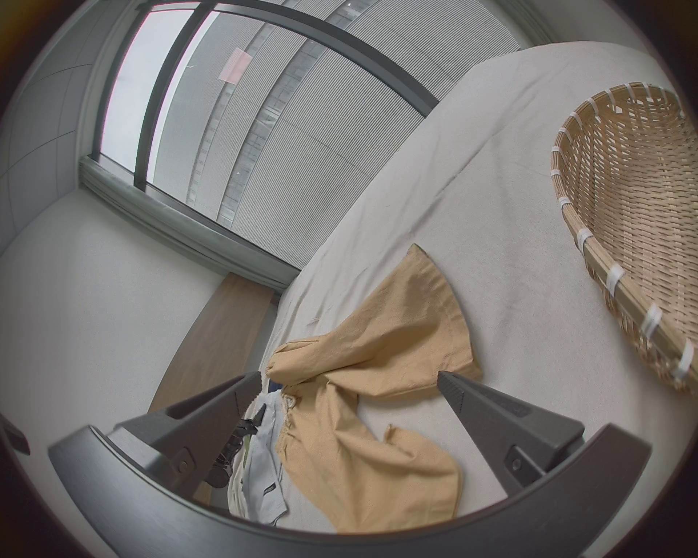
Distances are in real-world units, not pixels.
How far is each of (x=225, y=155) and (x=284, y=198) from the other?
1.636 feet

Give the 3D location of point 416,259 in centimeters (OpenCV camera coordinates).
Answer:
(10.0, -3.0, 26.7)

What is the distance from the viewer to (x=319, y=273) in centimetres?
83.8

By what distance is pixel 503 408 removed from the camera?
45 mm

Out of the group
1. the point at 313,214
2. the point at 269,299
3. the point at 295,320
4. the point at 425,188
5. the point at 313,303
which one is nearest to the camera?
the point at 425,188

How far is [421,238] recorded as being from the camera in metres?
0.332

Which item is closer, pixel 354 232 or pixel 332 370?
pixel 332 370

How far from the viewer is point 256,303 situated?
1283 millimetres

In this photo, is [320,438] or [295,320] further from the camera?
[295,320]

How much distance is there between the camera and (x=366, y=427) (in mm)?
225

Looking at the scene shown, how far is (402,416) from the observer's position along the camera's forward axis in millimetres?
192

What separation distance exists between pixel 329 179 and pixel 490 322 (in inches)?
45.14

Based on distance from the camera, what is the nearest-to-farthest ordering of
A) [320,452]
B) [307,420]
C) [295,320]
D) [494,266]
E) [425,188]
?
[494,266] < [320,452] < [307,420] < [425,188] < [295,320]

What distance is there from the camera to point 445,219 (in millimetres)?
294

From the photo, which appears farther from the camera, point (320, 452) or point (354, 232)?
point (354, 232)

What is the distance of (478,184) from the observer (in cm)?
25.3

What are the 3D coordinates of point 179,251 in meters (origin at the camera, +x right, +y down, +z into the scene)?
(-1.340, -0.224, 1.179)

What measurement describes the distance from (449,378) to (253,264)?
139.6 cm

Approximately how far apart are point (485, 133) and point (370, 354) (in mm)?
493

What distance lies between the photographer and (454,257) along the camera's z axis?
0.243 m

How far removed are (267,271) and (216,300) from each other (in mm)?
412

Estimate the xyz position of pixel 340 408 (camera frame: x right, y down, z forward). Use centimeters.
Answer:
(-1.0, 18.1, 23.3)

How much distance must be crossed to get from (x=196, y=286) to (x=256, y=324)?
55.0 centimetres
